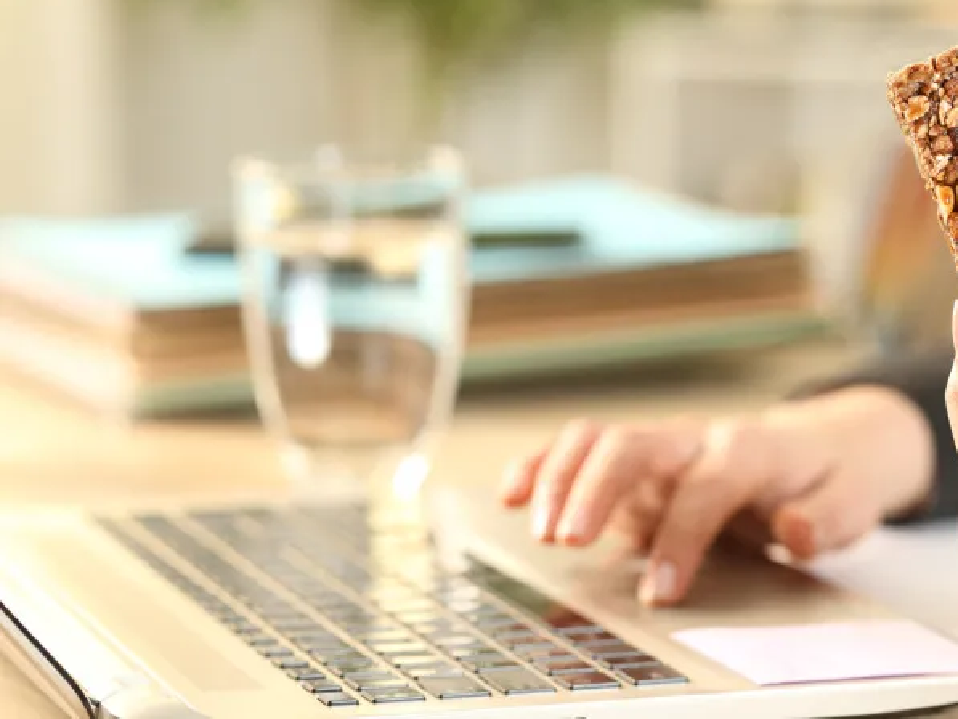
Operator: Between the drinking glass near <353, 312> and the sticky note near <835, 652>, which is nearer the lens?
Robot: The sticky note is closest.
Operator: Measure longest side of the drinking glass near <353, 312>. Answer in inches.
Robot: 4.8 inches, roughly.
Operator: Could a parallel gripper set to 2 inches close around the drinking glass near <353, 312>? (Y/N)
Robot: N.
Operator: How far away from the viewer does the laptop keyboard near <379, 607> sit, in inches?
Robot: 37.0 inches from the camera.
